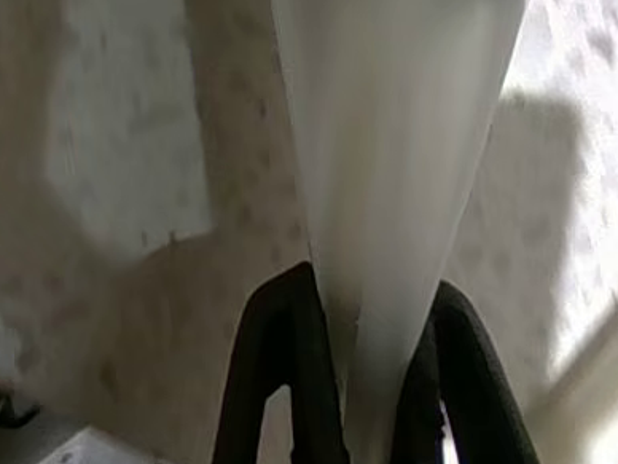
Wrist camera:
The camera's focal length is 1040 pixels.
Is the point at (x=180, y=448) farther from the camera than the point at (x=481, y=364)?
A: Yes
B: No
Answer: A
